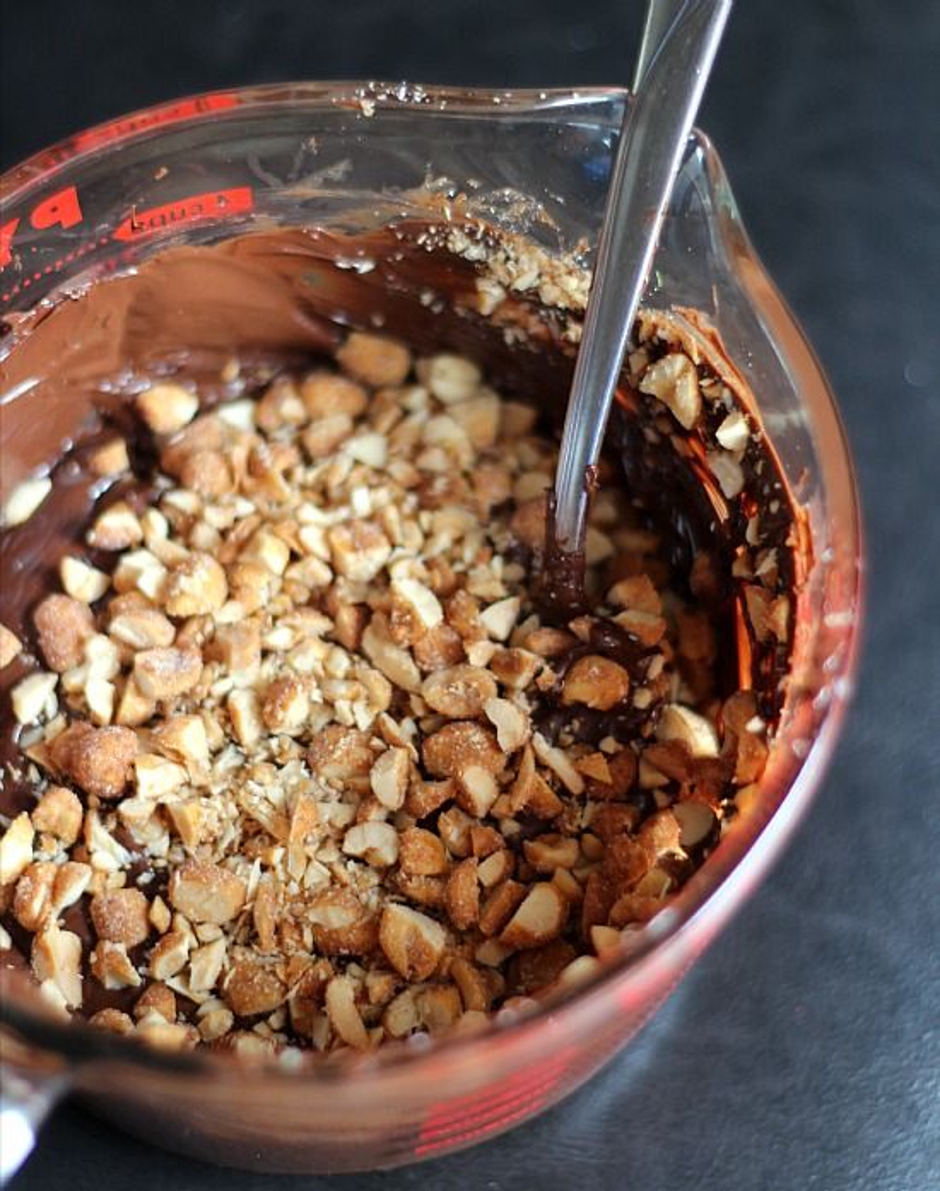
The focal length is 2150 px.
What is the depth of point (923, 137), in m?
0.415
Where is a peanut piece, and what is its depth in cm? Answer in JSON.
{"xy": [205, 892], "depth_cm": 33.4}
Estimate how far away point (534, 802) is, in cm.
33.9
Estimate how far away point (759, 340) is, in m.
0.328
